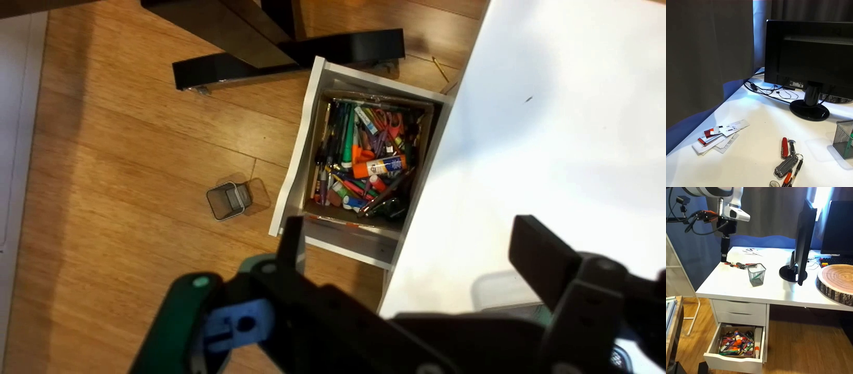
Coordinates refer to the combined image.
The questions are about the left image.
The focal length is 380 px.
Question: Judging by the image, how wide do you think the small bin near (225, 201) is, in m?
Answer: Somewhere near 0.123 m.

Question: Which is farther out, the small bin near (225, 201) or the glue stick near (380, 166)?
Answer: the small bin

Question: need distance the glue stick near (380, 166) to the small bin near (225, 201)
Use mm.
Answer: The distance is about 605 mm.

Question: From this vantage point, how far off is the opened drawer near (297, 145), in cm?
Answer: 69.4 cm, roughly.

